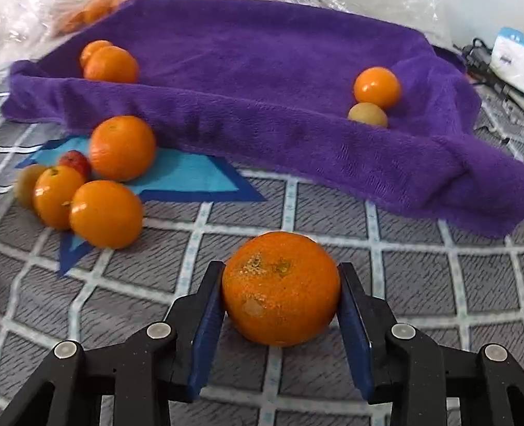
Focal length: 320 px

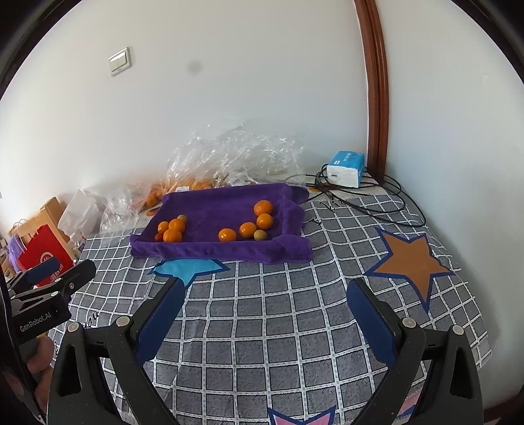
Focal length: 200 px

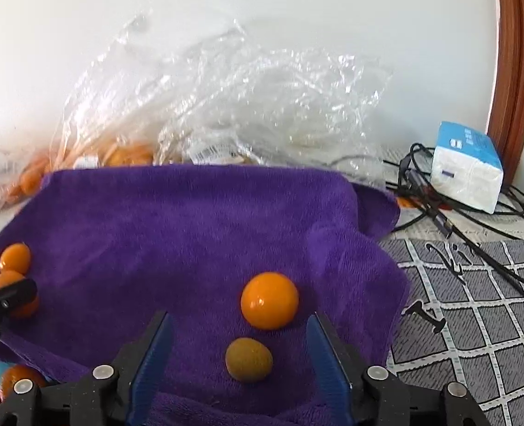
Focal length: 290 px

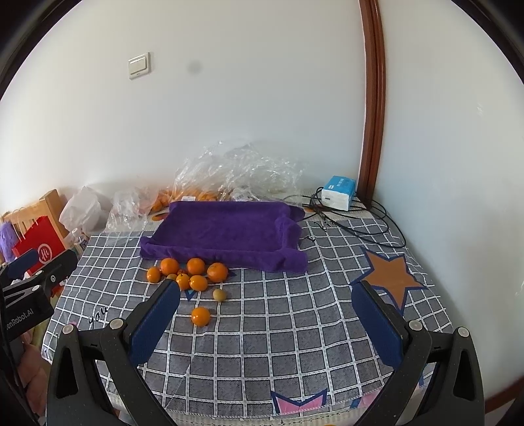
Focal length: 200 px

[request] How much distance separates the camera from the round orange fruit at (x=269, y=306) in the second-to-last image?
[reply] Roughly 0.150 meters.
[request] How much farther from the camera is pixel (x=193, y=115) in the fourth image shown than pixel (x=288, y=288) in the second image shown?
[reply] 0.265 meters.
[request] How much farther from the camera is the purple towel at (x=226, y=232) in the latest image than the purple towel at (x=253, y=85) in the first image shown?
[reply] 0.282 meters.
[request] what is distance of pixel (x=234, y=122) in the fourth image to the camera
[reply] Roughly 0.594 meters.
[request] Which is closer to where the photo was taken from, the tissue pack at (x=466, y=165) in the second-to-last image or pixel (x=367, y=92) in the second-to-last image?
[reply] The tissue pack at (x=466, y=165) in the second-to-last image.
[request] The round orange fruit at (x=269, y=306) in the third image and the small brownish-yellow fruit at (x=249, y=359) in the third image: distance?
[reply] Roughly 0.032 meters.
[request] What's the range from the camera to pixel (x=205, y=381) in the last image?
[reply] Roughly 0.221 meters.
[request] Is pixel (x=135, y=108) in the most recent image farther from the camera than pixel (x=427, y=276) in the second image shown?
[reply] Yep.
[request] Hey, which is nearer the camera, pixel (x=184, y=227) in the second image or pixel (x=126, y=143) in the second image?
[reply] Pixel (x=184, y=227) in the second image.
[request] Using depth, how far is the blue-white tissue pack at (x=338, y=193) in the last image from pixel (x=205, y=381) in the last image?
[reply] Roughly 0.567 meters.
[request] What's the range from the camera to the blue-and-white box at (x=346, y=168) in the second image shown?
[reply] Roughly 0.487 meters.
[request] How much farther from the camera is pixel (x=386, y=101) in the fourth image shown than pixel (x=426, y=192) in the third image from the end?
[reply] 0.099 meters.
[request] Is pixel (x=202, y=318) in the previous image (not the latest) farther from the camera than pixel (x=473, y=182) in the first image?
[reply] Yep.
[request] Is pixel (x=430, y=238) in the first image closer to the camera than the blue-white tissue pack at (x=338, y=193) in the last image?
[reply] Yep.
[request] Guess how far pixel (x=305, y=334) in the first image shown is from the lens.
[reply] Roughly 0.098 meters.
